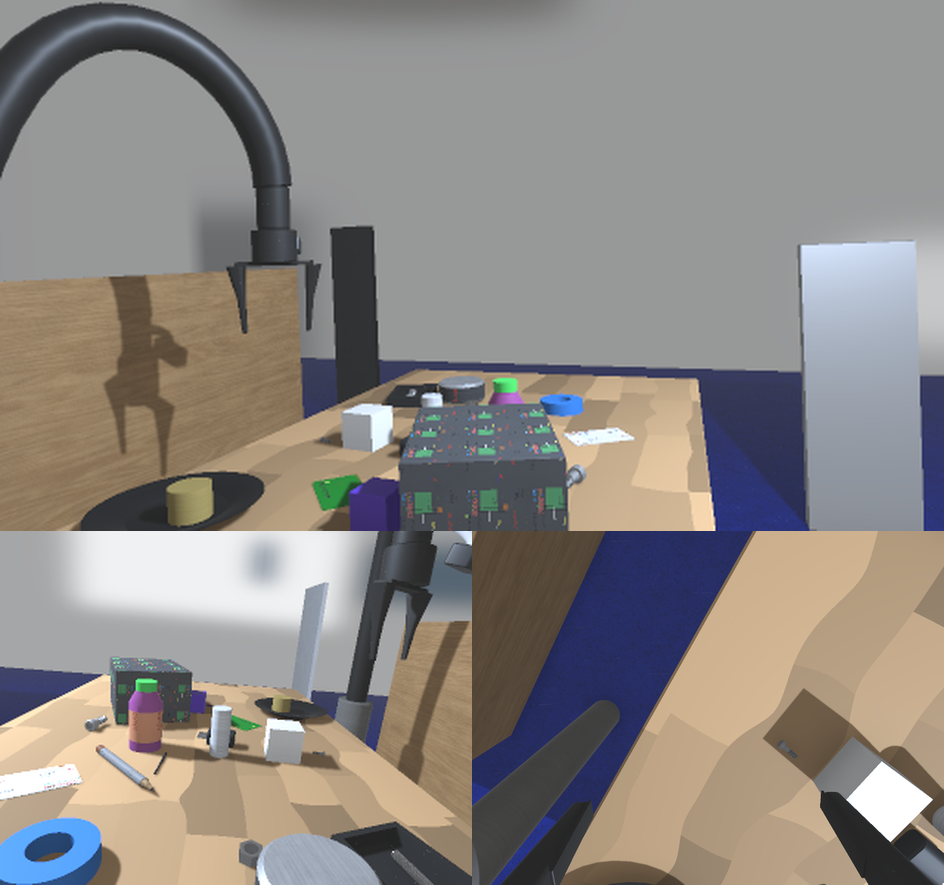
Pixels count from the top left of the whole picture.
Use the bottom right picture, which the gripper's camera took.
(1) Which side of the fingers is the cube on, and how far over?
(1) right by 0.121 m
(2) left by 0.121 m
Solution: (1) right by 0.121 m
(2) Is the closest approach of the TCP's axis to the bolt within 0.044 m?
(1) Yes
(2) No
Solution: (2) No
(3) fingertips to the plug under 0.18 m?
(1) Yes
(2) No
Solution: (2) No
